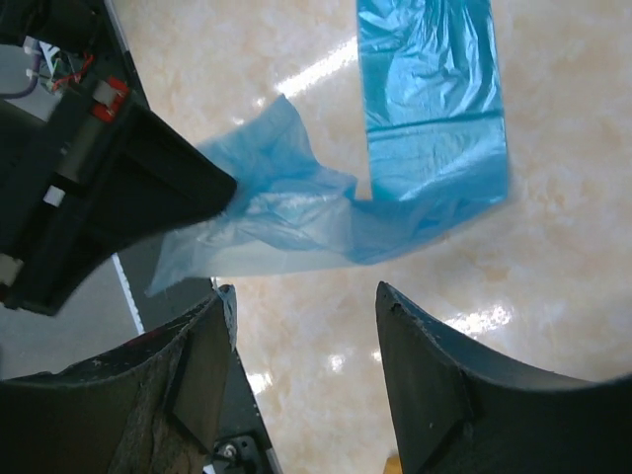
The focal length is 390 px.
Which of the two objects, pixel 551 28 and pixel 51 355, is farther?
pixel 51 355

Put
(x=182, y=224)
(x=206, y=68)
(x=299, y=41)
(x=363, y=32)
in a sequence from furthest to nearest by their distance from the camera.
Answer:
(x=206, y=68), (x=299, y=41), (x=363, y=32), (x=182, y=224)

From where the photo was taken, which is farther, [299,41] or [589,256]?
[299,41]

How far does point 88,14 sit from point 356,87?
0.327 m

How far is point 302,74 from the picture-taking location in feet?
1.223

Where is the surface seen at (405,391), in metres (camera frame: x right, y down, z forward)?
(0.024, 0.041, 0.105)

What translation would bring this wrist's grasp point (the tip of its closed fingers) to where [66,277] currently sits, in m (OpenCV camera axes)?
(-0.099, -0.005, 0.008)

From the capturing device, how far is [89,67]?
1.519 ft

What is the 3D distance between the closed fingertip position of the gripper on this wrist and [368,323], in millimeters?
235

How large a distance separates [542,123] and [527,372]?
295 mm

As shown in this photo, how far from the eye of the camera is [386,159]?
0.350 m

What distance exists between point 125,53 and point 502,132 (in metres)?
0.419

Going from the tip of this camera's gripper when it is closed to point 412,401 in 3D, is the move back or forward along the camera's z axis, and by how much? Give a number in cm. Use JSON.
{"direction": "back", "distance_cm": 5.1}

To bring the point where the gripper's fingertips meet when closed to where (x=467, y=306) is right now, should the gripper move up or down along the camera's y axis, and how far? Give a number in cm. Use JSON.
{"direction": "down", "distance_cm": 3.7}

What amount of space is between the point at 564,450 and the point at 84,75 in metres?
0.572

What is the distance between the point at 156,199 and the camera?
0.629 ft

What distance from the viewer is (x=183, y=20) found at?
418 millimetres

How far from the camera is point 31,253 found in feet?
0.505

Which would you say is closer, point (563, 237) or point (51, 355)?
point (563, 237)

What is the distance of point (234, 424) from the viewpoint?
0.436 metres

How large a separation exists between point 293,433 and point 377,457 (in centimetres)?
9.1

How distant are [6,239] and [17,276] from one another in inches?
0.67

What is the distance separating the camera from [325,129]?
1.211 feet

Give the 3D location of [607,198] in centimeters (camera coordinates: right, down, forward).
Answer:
(22.2, -3.1, 29.0)

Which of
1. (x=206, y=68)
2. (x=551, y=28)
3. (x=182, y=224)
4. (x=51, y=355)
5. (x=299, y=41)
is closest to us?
(x=182, y=224)

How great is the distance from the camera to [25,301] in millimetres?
142

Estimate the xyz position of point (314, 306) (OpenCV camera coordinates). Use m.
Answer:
(-0.001, 0.067, 0.390)
